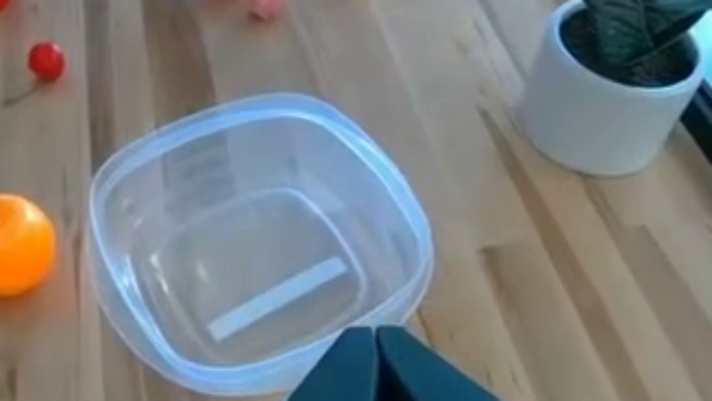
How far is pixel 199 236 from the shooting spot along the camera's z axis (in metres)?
0.424

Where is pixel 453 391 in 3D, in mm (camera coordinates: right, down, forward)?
(11, 22, 81)

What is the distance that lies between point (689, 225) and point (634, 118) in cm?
7.7

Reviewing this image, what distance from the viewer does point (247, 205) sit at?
442 millimetres

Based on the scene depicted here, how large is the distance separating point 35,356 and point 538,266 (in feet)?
0.964

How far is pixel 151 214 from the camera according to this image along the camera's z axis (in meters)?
0.430

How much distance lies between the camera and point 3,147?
45.1 centimetres

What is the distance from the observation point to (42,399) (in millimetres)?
350

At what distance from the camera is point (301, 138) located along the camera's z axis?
47.5 centimetres

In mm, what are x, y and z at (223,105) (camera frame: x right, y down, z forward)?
(-94, -66, 492)

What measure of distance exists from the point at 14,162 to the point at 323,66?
8.89 inches

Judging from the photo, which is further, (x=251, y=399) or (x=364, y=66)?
(x=364, y=66)

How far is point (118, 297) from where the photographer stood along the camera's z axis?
1.272 feet

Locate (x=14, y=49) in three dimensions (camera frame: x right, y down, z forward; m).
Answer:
(-0.254, -0.112, 0.510)

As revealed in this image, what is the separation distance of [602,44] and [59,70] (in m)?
0.372

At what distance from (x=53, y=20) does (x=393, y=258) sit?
325 mm

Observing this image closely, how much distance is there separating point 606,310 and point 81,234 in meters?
0.315

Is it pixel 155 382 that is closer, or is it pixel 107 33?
pixel 155 382

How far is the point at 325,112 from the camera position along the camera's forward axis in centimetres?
49.0

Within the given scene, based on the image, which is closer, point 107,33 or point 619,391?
point 619,391

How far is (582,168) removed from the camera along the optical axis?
490 mm
